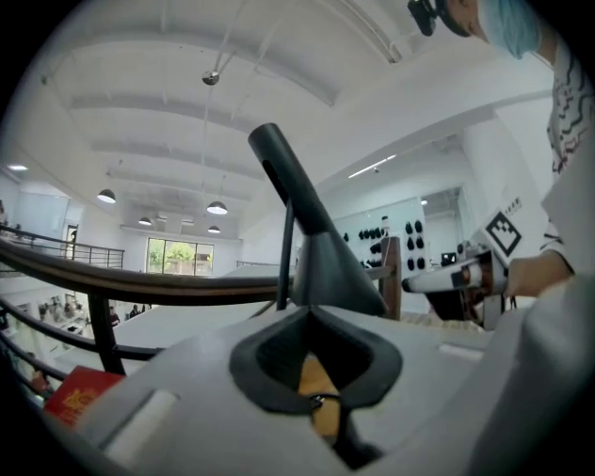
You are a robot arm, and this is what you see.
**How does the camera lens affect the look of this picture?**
The wide-angle lens bends straight lines and leaves the corners dark.

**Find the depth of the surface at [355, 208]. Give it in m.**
4.19 m

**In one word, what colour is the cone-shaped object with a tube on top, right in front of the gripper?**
Black

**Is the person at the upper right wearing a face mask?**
Yes, a light blue one.

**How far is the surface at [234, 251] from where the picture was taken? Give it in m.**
7.26 m

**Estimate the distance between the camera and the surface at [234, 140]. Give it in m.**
3.16 m

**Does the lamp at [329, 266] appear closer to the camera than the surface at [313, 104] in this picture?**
yes

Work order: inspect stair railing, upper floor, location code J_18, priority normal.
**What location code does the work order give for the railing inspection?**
Location code J_18

